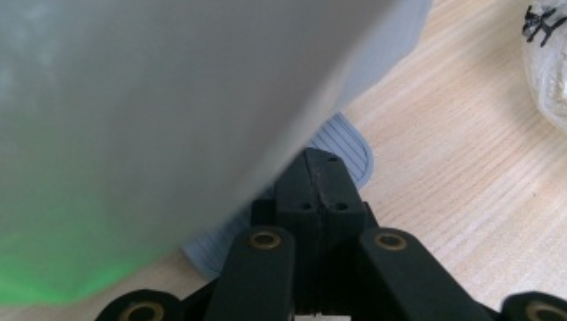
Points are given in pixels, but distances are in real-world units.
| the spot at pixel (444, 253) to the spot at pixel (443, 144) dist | 45 millimetres. |
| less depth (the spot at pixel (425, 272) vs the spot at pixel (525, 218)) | The spot at pixel (425, 272). |
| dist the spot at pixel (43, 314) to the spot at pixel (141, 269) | 30 millimetres. |
